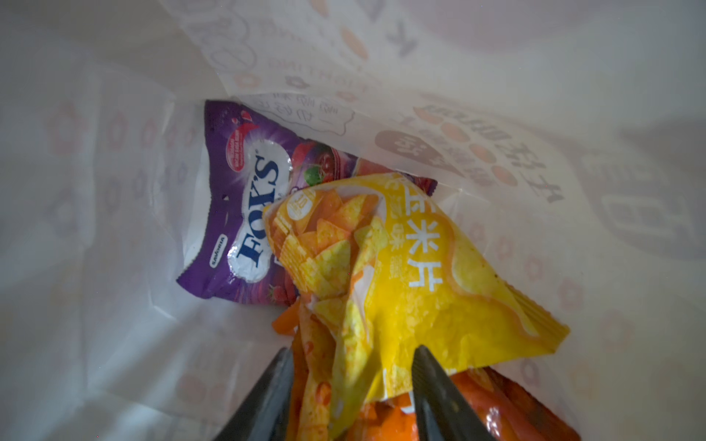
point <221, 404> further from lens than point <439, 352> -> yes
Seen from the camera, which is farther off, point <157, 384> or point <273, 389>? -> point <157, 384>
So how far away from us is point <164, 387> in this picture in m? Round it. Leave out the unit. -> 0.14
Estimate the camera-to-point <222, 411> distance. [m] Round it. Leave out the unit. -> 0.14
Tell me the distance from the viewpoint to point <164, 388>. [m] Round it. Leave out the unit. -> 0.14
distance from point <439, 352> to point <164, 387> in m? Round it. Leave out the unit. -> 0.15
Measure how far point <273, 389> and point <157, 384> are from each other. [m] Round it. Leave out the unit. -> 0.12
